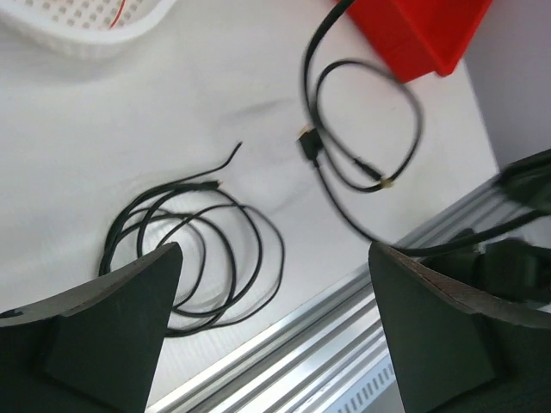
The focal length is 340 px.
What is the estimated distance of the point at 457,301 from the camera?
0.270 ft

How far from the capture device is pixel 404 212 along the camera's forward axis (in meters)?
0.502

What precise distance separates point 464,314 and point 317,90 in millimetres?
407

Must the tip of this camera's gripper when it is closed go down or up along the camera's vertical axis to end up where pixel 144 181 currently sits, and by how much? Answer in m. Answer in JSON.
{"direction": "up", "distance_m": 0.046}

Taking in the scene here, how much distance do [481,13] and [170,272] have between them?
2.033 feet

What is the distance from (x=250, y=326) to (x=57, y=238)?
20.9cm

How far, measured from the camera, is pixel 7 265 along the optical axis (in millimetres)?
275

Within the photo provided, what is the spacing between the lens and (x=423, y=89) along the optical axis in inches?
21.47

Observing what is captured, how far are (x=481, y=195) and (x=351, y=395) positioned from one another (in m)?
0.420

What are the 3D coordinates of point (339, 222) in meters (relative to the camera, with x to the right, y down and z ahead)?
(0.081, 0.014, 0.442)

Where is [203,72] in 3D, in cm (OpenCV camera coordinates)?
(-8.1, -15.3, 36.9)

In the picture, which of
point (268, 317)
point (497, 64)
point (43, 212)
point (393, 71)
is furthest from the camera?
point (497, 64)

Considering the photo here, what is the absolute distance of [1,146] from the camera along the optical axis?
0.917 ft

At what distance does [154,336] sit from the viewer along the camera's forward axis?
119 millimetres

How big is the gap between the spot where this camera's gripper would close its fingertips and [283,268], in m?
0.254

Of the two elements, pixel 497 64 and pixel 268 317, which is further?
pixel 497 64

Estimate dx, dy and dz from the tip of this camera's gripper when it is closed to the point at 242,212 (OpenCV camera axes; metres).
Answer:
(-0.037, -0.016, 0.225)

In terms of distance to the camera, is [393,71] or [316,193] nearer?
[316,193]

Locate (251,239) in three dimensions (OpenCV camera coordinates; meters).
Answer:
(-0.029, 0.031, 0.382)

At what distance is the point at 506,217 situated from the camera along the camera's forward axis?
635mm

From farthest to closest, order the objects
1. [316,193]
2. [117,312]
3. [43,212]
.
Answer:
[316,193] > [43,212] > [117,312]

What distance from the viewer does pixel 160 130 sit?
0.343 meters

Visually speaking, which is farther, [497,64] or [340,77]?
[497,64]

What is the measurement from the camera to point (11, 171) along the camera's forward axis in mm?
281

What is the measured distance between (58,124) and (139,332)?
10.76 inches

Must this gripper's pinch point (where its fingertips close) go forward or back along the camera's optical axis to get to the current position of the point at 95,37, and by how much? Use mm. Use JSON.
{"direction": "forward", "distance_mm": 92}

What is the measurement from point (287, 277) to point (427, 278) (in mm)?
307
